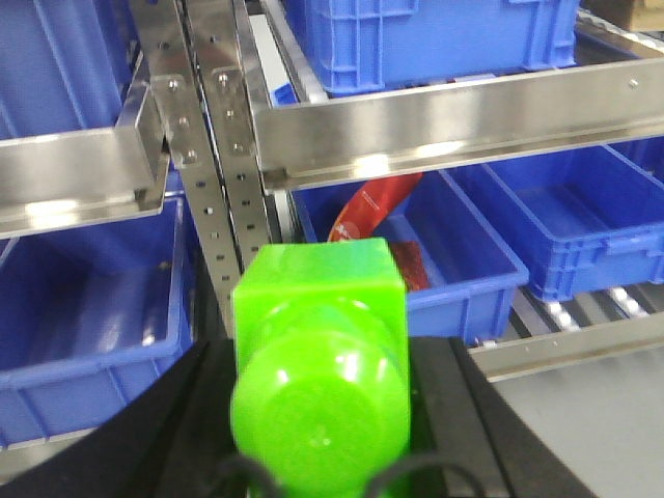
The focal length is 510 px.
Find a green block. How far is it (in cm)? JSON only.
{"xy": [316, 312], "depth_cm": 9.2}
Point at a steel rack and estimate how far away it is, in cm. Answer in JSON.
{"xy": [415, 129], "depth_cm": 61.6}
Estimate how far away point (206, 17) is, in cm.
59.0
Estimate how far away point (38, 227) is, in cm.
57.0
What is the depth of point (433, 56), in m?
0.626
